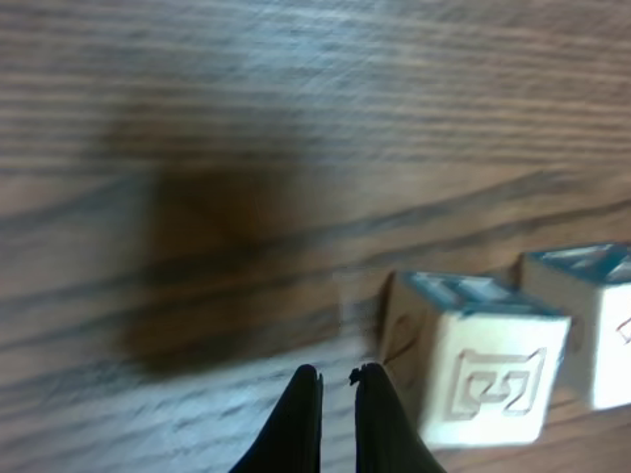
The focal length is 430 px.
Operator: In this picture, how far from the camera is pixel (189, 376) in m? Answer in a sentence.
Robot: The camera sees pixel (189, 376) at a depth of 0.106 meters.
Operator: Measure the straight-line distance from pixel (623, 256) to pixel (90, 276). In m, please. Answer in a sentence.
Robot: The 3D distance between pixel (623, 256) and pixel (90, 276) comes to 0.131 meters.
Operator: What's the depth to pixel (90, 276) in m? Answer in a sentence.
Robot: Measured from the camera, pixel (90, 276) is 0.097 meters away.
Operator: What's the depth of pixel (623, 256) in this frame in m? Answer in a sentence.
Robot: The z-distance from the camera to pixel (623, 256) is 0.106 meters.
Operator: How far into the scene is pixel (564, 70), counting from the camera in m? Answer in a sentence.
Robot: Pixel (564, 70) has a depth from the camera of 0.106 meters.
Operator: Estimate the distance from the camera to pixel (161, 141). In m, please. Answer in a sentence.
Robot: The image puts pixel (161, 141) at a depth of 0.094 meters.
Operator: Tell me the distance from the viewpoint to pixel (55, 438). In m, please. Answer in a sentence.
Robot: Relative to the camera, pixel (55, 438) sits at a depth of 0.103 meters.
